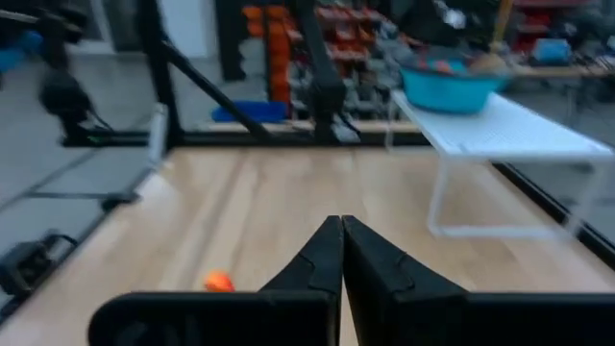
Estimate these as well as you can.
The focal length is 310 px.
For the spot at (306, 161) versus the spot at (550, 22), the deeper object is the spot at (550, 22).
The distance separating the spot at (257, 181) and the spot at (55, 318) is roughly 14 inches.
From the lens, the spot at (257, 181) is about 24 inches away.
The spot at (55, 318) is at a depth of 13 inches.
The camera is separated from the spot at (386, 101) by 90 inches.
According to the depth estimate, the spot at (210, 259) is 17 inches from the camera.
